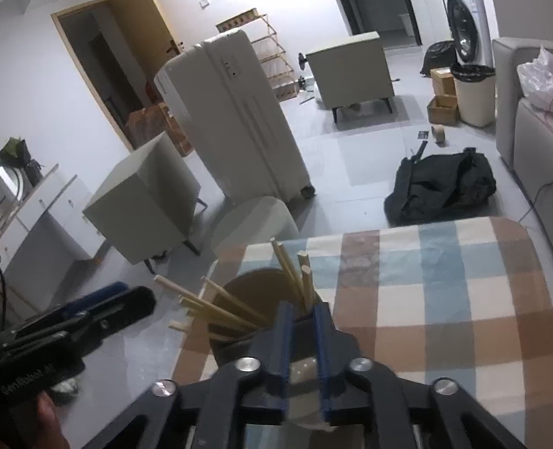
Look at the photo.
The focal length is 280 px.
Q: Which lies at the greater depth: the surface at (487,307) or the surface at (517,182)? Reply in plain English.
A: The surface at (517,182) lies farther out.
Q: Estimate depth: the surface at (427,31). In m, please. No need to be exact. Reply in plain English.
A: About 2.1 m from the camera.
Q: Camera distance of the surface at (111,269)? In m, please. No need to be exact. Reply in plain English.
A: The camera is 1.5 m from the surface at (111,269).
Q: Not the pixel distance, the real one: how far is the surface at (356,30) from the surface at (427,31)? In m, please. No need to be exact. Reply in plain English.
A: It's about 0.8 m.
